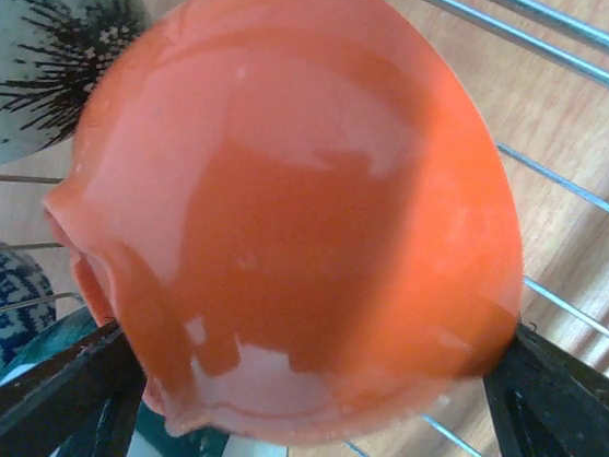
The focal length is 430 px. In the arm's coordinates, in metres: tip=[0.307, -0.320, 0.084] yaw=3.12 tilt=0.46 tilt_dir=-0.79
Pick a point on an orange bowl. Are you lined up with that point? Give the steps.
Orange bowl: at (284, 208)
Going straight down, the gripper lands at: (314, 342)
Gap right in the image ≈ 0.002 m
Gap up in the image ≈ 0.034 m
Image right, in the arm's axes = (cos(yaw), sin(yaw)) = (cos(3.12), sin(3.12)) = (-1.000, 0.022)
Image up, in the arm's axes = (-sin(yaw), cos(yaw)) = (-0.022, -1.000)
Move = gap right · image right + gap up · image up = 0.002 · (-1.000, 0.022) + 0.034 · (-0.022, -1.000) = (-0.003, -0.034) m
Target = tip + move = (0.307, -0.320) + (-0.003, -0.034) = (0.304, -0.354) m
Length of the move = √((-0.003)² + (-0.034)²) = 0.034 m
Lined up (within 0.02 m)? 0.034 ≥ 0.02, so no
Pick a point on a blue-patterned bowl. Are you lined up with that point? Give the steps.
Blue-patterned bowl: at (54, 6)
Going straight down, the gripper lands at: (314, 342)
Gap right in the image ≈ -0.070 m
Gap up in the image ≈ 0.078 m
Image right, in the arm's axes = (cos(yaw), sin(yaw)) = (cos(3.12), sin(3.12)) = (-1.000, 0.022)
Image up, in the arm's axes = (-sin(yaw), cos(yaw)) = (-0.022, -1.000)
Move = gap right · image right + gap up · image up = -0.070 · (-1.000, 0.022) + 0.078 · (-0.022, -1.000) = (0.068, -0.080) m
Target = tip + move = (0.307, -0.320) + (0.068, -0.080) = (0.375, -0.400) m
Length of the move = √(0.068² + (-0.080)²) = 0.105 m
Lined up (within 0.02 m)? 0.105 ≥ 0.02, so no
